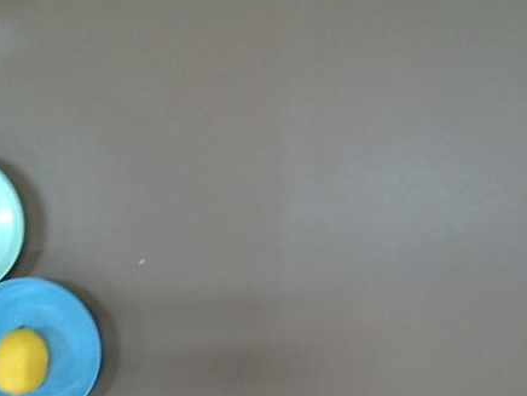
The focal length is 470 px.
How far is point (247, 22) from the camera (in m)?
0.614
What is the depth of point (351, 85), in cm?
61.3
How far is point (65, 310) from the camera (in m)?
0.642
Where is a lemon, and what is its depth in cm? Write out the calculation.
Location: (21, 361)
Edges: (8, 392), (33, 329)
Size in the image = √((33 − 8)² + (392 − 329)²) = 68 px
Real size ≈ 8.4 cm
Distance = focal length × real size / size in the image = 470 × 8.4 / 68 = 58.1 cm
